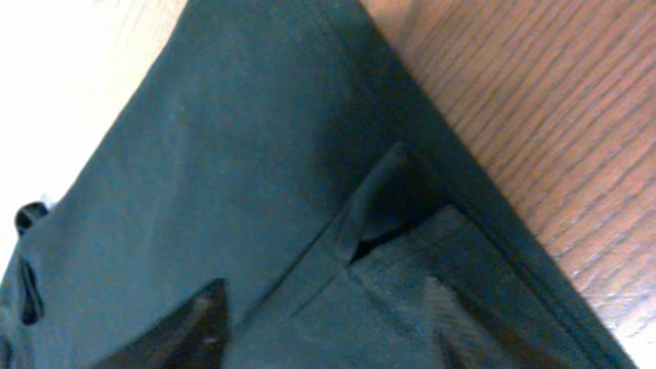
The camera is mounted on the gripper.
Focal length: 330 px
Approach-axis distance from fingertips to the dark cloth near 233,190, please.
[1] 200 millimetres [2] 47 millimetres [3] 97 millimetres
3

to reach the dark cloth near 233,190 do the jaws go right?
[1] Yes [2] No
2

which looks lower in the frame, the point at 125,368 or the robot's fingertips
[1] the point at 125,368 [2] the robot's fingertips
1

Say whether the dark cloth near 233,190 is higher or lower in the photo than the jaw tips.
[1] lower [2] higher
2

